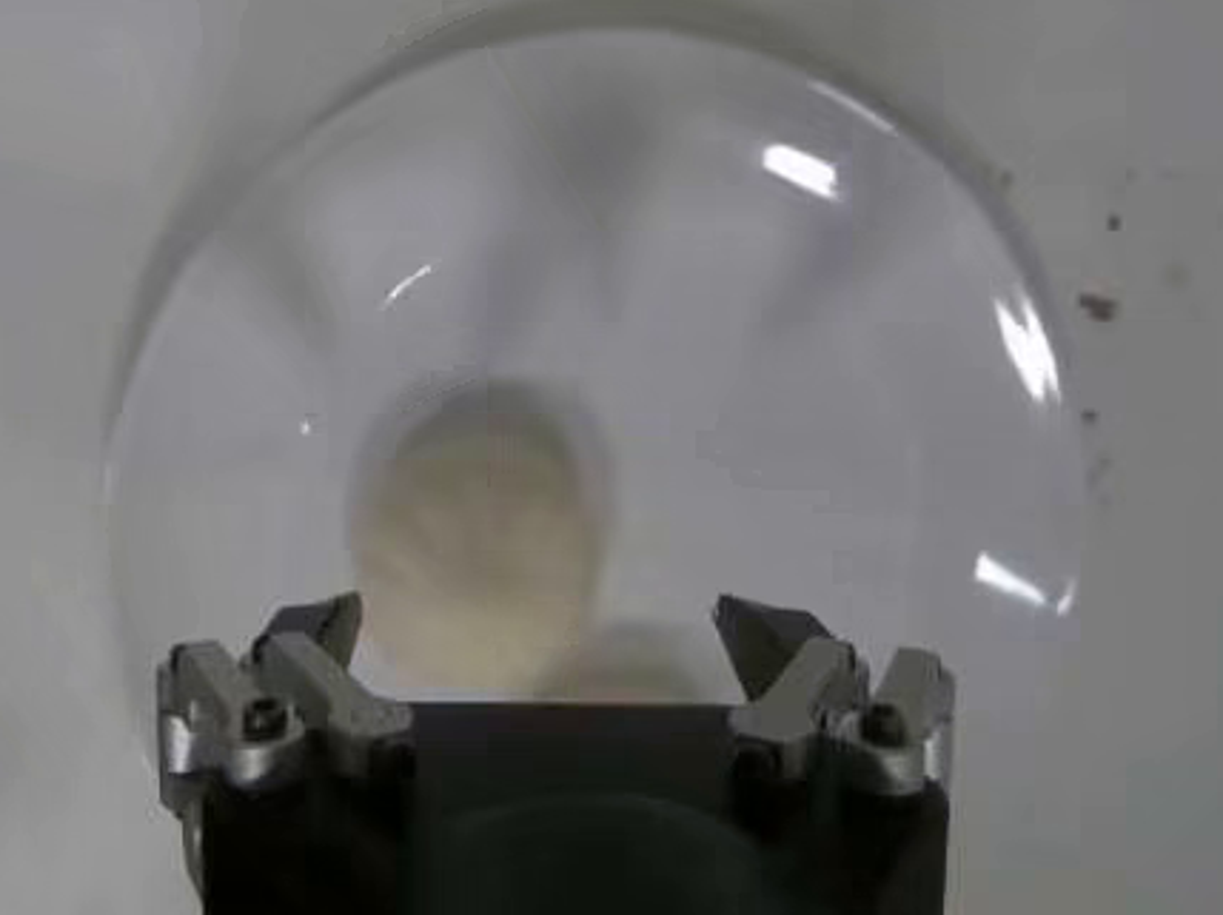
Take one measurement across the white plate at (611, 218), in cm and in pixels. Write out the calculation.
Actual size ≈ 30.6 cm
Edges: (161, 313), (1081, 509)
Size in the image = √((1081 − 161)² + (509 − 313)²) = 941 px
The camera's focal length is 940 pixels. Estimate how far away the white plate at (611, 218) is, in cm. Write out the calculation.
Depth = focal length × actual size ÷ size in the image = 940 × 30.6 ÷ 941 = 30.6 cm
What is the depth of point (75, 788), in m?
0.312
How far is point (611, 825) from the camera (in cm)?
13.6
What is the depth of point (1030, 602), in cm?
32.4
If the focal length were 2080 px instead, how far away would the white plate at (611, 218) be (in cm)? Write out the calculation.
Depth = focal length × actual size ÷ size in the image = 2080 × 30.6 ÷ 941 = 67.6 cm
